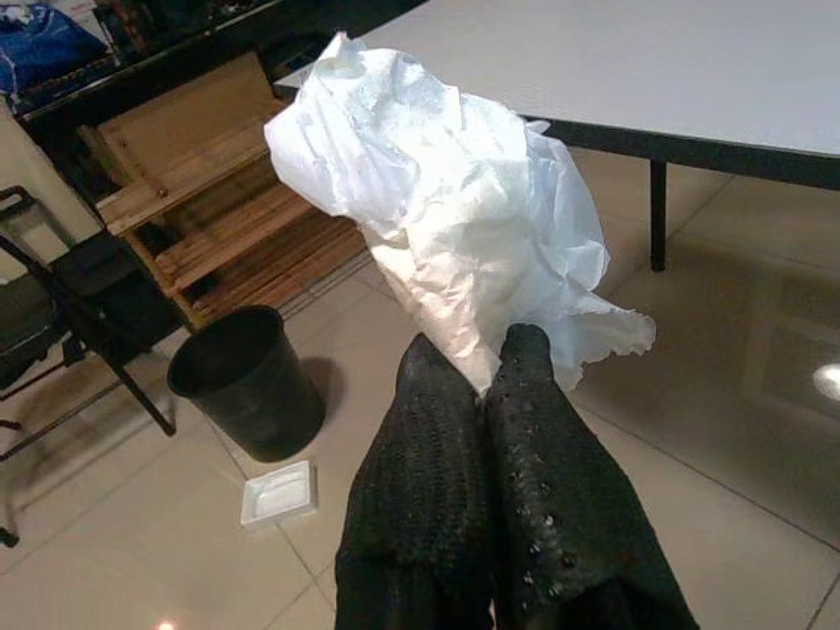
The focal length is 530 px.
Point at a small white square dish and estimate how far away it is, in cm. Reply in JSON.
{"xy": [277, 494], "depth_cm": 101.7}
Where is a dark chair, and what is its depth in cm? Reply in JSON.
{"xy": [80, 330], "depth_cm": 114.6}
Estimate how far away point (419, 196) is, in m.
0.08
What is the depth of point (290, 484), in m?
1.02
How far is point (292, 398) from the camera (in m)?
1.04
